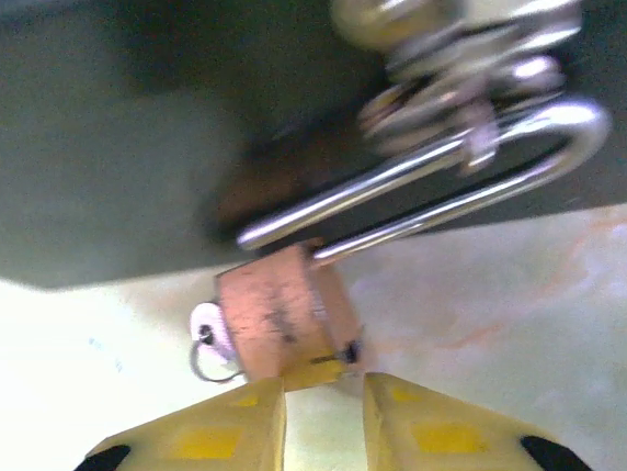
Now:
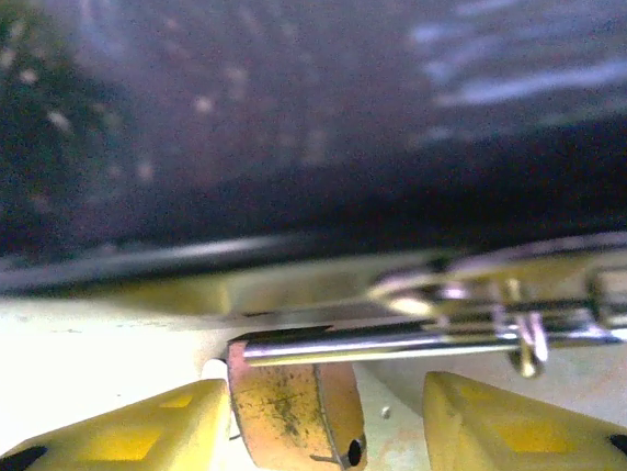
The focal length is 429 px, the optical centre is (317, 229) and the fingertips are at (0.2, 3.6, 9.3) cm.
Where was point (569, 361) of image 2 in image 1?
[521, 267]
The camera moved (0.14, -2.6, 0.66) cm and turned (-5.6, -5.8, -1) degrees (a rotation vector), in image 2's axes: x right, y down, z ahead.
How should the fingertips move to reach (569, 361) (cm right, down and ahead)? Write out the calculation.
Match in image 1: (521, 267)
Lens distortion: small
Corrected for the turn = (521, 267) rotated by (5.6, 5.8, 1) degrees = (576, 230)
Shift in y = 230 - 361 = -131 px
Pixels from centre = 230 - 229 = 1 px
Depth = (focal length · move down - pixels from centre · move ahead) / shift = (429 · (-2.6) - 1 · 0.66) / (-131) = (-1115.4 - 0.66) / (-131) = -1116.06 / (-131) = 8.5 cm
Right of the camera = (x - centre x) · depth / focal length = (569 - 317) · 8.5 / 429 = 5.0 cm
Down from the camera = (y - centre y) · depth / focal length = (361 - 229) · 8.5 / 429 = 2.6 cm
Offset = (right, down, depth) - fingertips = (5.0, 2.6, 8.5) - (0.2, 3.6, 9.3) = (4.8, -1.0, -0.8) cm
Between the fingers? maybe
